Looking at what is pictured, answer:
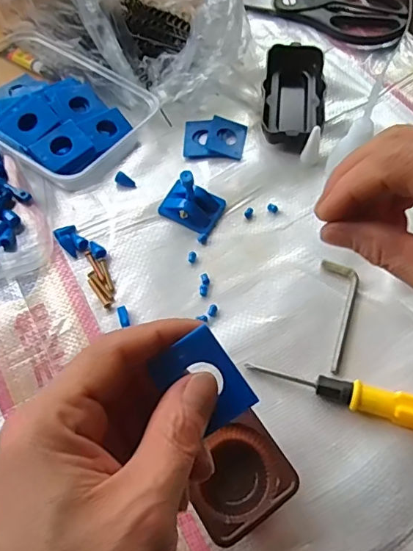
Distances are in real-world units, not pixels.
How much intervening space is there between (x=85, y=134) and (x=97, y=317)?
6.10 inches

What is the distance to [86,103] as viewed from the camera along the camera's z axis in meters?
0.417

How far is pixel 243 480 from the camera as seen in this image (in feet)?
0.953

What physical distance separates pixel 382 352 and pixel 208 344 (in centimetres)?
16.4

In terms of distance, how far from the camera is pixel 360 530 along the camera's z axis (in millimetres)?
279

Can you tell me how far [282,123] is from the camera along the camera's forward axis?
469 mm

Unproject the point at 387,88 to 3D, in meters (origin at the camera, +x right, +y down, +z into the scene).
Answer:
(0.169, -0.174, 0.441)

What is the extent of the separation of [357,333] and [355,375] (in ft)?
0.093

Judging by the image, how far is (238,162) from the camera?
15.85 inches

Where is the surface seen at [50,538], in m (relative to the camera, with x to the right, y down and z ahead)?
(-0.048, 0.080, 0.159)

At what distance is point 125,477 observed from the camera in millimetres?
174

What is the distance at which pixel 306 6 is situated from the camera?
0.489 meters

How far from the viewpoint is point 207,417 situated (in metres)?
0.203

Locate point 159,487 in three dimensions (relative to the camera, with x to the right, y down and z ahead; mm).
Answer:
(-16, 72, 174)

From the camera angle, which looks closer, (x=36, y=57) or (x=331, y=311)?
(x=331, y=311)

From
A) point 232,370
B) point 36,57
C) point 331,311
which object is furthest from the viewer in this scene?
point 36,57

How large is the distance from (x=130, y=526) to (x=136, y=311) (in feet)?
0.613

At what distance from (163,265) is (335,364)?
13.7 centimetres

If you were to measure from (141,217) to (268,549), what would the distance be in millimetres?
232

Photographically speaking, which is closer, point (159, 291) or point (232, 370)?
point (232, 370)

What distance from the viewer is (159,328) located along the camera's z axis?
8.24 inches

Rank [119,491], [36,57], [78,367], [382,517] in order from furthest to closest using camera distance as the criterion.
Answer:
[36,57]
[382,517]
[78,367]
[119,491]

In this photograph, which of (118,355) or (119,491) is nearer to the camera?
(119,491)
